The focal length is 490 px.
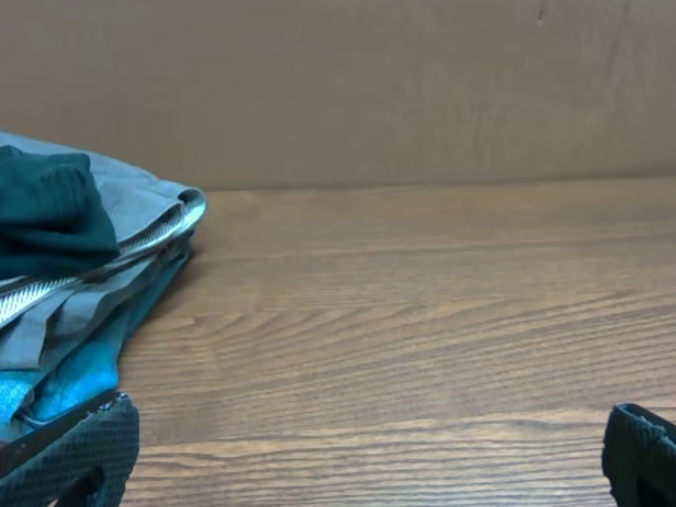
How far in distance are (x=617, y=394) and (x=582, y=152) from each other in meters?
0.399

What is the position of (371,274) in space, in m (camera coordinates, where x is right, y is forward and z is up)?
(0.031, 0.450, -0.019)

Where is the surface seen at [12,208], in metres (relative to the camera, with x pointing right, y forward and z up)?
(-0.170, 0.270, 0.024)

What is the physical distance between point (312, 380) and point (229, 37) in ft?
1.236

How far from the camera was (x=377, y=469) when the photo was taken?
278 millimetres

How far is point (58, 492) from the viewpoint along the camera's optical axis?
0.077 metres

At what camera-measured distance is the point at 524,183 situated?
0.626 m

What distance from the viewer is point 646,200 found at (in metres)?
0.577

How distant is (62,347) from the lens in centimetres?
30.8

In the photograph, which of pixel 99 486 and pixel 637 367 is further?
pixel 637 367

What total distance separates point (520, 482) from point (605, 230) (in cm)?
34.5

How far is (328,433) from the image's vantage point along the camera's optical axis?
300 millimetres

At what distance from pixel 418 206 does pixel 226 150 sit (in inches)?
9.36

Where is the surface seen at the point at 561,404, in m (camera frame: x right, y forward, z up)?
(0.146, 0.311, -0.099)

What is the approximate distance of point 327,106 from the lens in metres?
0.567

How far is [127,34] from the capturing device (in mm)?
521

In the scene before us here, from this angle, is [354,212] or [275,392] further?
[354,212]

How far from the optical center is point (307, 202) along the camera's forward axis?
0.588 meters

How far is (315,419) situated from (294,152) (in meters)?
0.369

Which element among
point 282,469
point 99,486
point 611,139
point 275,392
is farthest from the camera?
point 611,139

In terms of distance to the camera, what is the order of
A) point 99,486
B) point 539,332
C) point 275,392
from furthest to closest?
point 539,332, point 275,392, point 99,486

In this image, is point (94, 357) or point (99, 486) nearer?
point (99, 486)

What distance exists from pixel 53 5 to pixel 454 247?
0.468 meters
